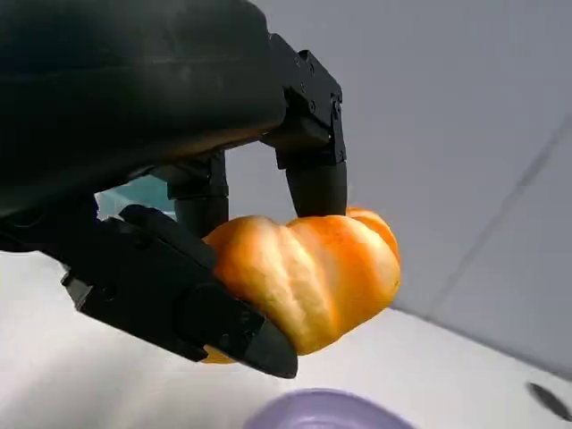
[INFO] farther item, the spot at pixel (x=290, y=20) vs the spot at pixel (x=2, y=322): The spot at pixel (x=290, y=20).
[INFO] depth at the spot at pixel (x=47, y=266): 0.304 m.
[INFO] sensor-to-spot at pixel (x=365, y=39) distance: 0.404 m.
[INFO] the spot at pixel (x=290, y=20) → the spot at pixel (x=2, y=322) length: 0.395 m.
